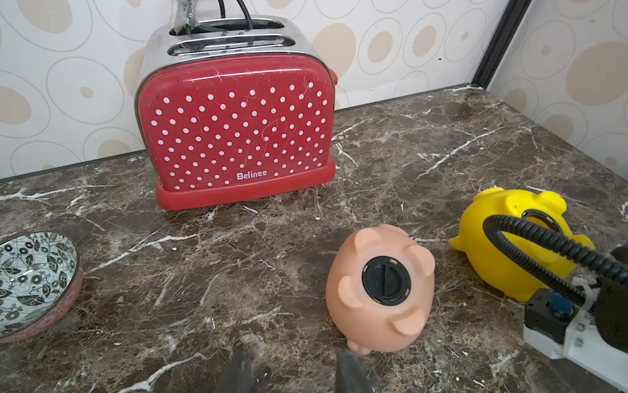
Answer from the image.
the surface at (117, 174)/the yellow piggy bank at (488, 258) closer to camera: yellow piggy bank at (488, 258)
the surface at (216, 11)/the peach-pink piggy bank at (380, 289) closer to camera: peach-pink piggy bank at (380, 289)
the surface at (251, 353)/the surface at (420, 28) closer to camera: surface at (251, 353)
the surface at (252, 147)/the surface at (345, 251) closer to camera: surface at (345, 251)
